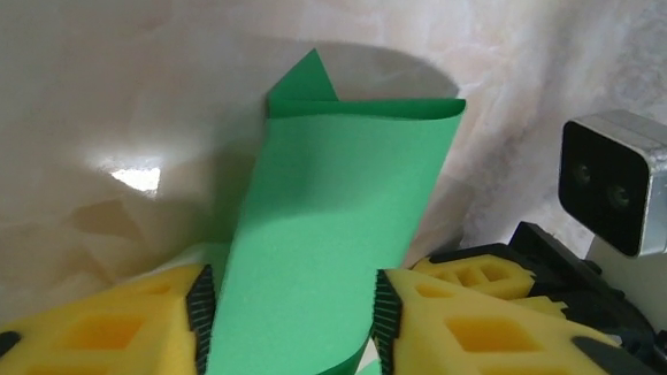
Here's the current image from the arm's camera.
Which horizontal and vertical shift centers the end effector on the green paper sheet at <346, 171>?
Right: 0.012 metres, then up: 0.016 metres.

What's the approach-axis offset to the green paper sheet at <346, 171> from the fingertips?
0.020 metres.

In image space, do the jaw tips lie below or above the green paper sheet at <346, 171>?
Below.

